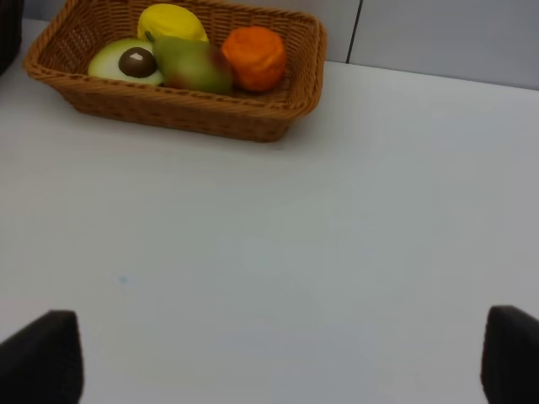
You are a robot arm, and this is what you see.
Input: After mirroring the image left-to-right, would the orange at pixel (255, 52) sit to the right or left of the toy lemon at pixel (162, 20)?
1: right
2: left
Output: 2
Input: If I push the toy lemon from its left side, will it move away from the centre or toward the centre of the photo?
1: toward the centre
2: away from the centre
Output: 1
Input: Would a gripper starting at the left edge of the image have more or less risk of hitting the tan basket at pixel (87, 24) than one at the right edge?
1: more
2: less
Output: 1
